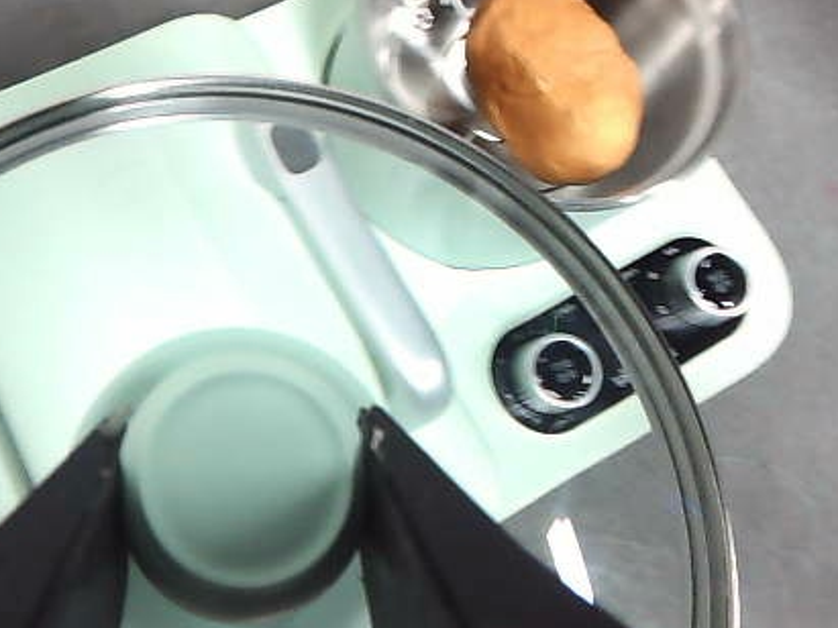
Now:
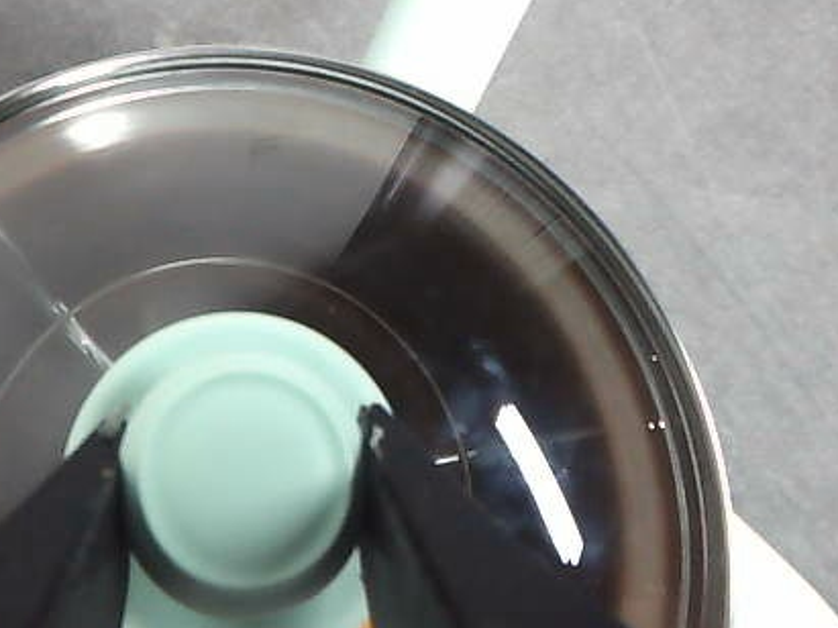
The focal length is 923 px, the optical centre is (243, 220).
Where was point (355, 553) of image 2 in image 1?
moved
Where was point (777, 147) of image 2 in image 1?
[808, 63]
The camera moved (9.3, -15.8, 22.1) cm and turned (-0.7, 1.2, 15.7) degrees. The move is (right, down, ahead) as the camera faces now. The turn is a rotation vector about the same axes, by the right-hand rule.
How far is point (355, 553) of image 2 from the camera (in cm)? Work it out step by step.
Match in image 1: it moved, so can't triangulate
Depth by eye ≈ 11.0 cm
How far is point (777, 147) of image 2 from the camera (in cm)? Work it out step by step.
Match in image 1: (808, 63)
Lens distortion: small
Without the rotation = (808, 63) rotated by (0.7, -1.2, -15.7) degrees = (720, -90)
Shift in y = -90 - 147 = -237 px
Pixels from centre = -90 - 220 = -310 px
Depth = (focal length × move down - pixels from centre × move ahead) / shift = (923 × (-15.8) - (-310) × 22.1) / (-237) = (-14583.4 - (-6851)) / (-237) = -7732.4 / (-237) = 32.6 cm
